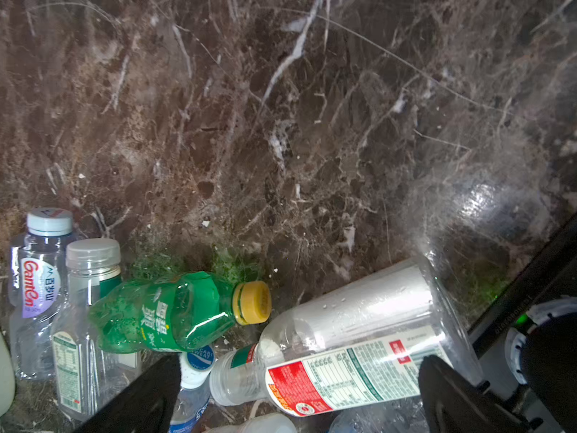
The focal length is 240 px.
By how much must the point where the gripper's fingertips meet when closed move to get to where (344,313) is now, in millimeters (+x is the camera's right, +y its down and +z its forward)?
(30, 1, 48)

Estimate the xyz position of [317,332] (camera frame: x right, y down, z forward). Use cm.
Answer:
(1.8, 6.7, 14.8)

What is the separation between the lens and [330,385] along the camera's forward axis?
0.475 ft

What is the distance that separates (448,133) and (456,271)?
0.09 m

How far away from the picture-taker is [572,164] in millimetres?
143

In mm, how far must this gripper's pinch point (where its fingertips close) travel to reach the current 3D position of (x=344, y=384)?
70

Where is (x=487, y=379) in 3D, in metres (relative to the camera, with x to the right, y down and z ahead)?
(0.143, 0.109, 0.163)

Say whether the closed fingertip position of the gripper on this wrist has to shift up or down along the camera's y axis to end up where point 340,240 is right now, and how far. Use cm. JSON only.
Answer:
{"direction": "up", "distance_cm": 3.4}

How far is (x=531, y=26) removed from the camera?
0.464ft

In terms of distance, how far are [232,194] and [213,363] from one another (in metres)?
0.14

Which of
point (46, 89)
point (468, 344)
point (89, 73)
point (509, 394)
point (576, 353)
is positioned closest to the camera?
point (576, 353)

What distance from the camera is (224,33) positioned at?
0.664ft

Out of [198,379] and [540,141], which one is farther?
[198,379]

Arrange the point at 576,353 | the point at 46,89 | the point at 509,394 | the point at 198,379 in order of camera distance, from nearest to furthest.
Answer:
the point at 576,353 < the point at 509,394 < the point at 198,379 < the point at 46,89

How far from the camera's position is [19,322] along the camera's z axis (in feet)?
0.84

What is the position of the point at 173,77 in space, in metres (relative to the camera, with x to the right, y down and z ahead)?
(-0.100, -0.114, 0.223)

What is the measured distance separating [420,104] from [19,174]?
432 mm

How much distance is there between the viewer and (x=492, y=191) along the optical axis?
15.8cm

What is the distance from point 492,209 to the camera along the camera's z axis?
16.0cm

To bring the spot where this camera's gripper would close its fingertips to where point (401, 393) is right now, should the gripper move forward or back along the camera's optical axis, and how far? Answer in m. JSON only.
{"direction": "forward", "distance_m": 0.037}

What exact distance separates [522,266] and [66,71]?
1.413ft

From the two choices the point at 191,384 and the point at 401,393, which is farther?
the point at 191,384

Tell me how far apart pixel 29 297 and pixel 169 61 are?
25.1cm

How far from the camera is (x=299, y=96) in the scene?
0.19 meters

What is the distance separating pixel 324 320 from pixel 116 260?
217 mm

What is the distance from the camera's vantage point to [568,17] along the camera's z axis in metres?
0.14
